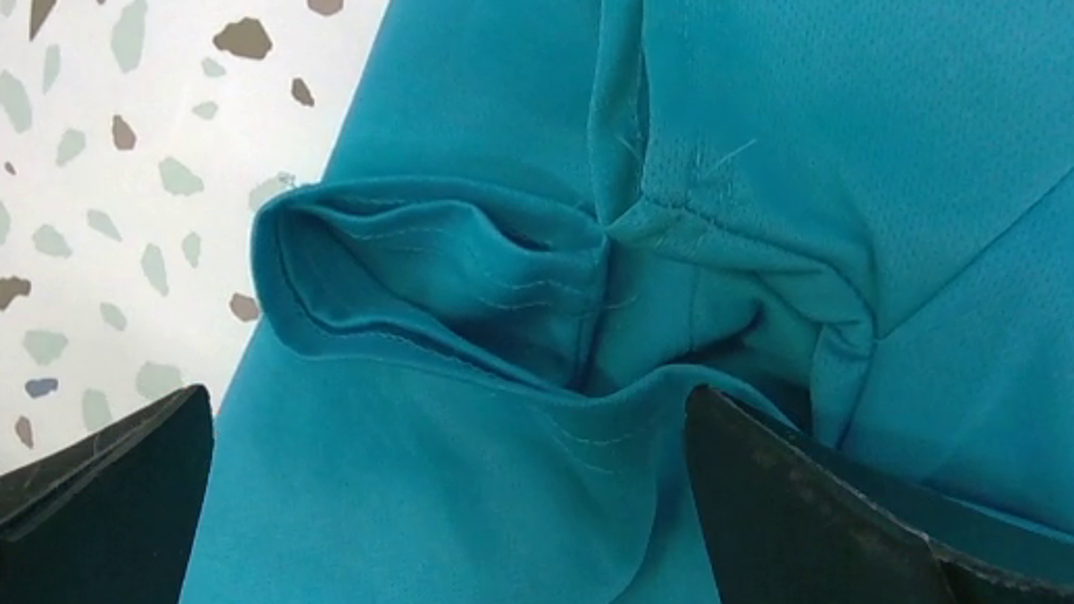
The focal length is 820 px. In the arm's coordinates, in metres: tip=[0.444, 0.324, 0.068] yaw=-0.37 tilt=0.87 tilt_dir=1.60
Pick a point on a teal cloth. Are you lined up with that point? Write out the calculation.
Teal cloth: pixel (731, 101)
Going straight down, the gripper lands at: (496, 386)
Gap right in the image ≈ 0.046 m
Gap up in the image ≈ 0.054 m
Image right, in the arm's axes = (cos(yaw), sin(yaw)) = (cos(-0.37), sin(-0.37)) = (0.932, -0.362)
Image up, in the arm's axes = (-sin(yaw), cos(yaw)) = (0.362, 0.932)
Move = gap right × image right + gap up × image up = 0.046 × (0.932, -0.362) + 0.054 × (0.362, 0.932) = (0.062, 0.034) m
Target = tip + move = (0.444, 0.324) + (0.062, 0.034) = (0.506, 0.358) m
Length of the move = √(0.062² + 0.034²) = 0.071 m
Lined up (within 0.02 m)? 0.071 ≥ 0.02, so no
